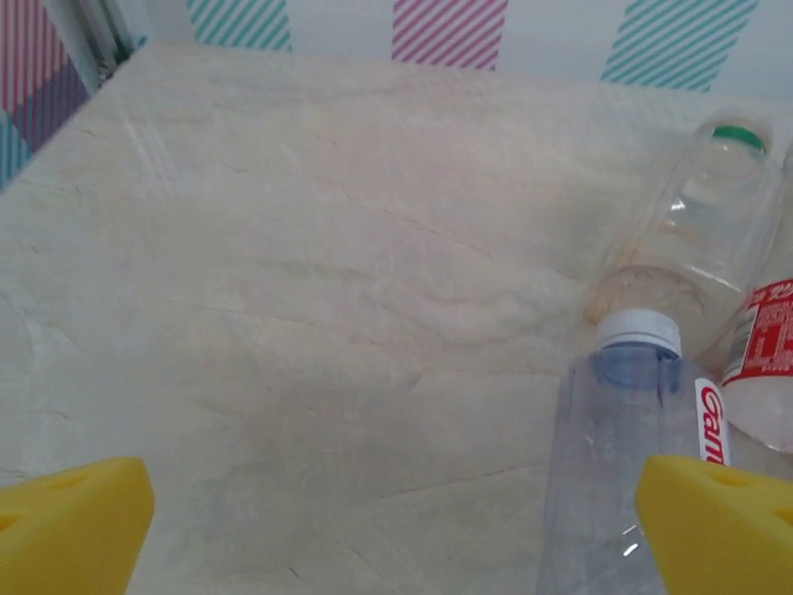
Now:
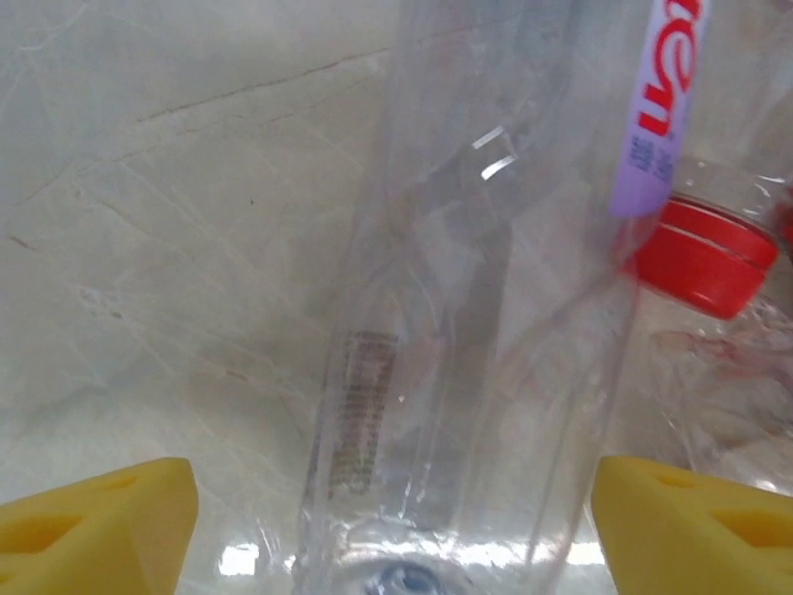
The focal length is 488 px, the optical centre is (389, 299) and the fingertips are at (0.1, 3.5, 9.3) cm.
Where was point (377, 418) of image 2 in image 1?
out of view
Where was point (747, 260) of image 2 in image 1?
out of view
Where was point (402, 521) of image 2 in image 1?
out of view
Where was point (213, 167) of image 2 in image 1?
[425, 531]
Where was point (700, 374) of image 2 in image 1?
out of view
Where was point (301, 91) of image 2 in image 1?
[482, 486]
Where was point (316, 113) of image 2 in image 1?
[492, 500]
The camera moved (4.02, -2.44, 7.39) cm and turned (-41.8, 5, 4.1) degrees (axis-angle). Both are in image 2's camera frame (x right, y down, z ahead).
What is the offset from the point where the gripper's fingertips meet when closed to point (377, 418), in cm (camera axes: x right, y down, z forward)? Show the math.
In image 1: out of view, so can't triangulate
Depth by eye ≈ 12.6 cm
Right of the camera = (x − centre x) × depth / focal length = (377 − 389) × 12.6 / 488 = -0.3 cm
Down from the camera = (y − centre y) × depth / focal length = (418 − 299) × 12.6 / 488 = 3.1 cm
From the fingertips = (right, down, depth) − fingertips = (-0.3, 3.1, 12.6) − (0.1, 3.5, 9.3) = (-0.4, -0.4, 3.3) cm
Between the fingers? no
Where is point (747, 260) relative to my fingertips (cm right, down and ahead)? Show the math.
In image 1: out of view, so can't triangulate
Depth by eye ≈ 9.5 cm
Right of the camera = (x − centre x) × depth / focal length = (747 − 389) × 9.5 / 488 = 7.0 cm
Down from the camera = (y − centre y) × depth / focal length = (260 − 299) × 9.5 / 488 = -0.8 cm
From the fingertips = (right, down, depth) − fingertips = (7.0, -0.8, 9.5) − (0.1, 3.5, 9.3) = (6.9, -4.3, 0.2) cm
Between the fingers? no
